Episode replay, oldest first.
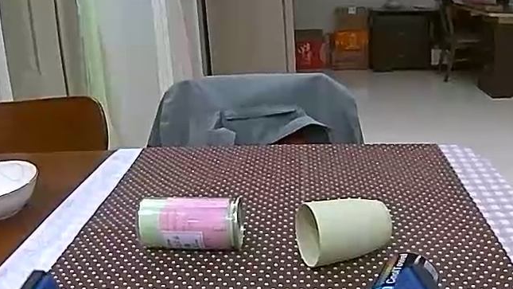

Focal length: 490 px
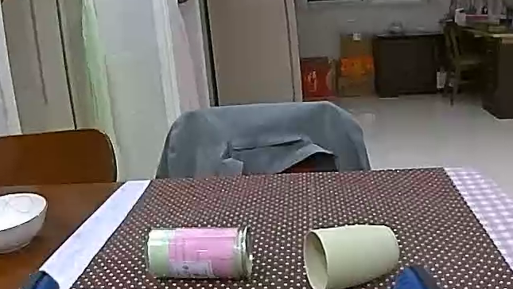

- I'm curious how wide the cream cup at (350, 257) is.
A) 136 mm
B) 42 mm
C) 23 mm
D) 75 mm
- D) 75 mm
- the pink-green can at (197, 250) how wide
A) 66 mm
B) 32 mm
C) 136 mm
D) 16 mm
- A) 66 mm
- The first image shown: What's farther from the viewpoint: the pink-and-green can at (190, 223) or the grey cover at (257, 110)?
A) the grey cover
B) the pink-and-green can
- A) the grey cover
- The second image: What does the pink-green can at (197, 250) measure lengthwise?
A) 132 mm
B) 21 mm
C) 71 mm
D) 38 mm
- A) 132 mm
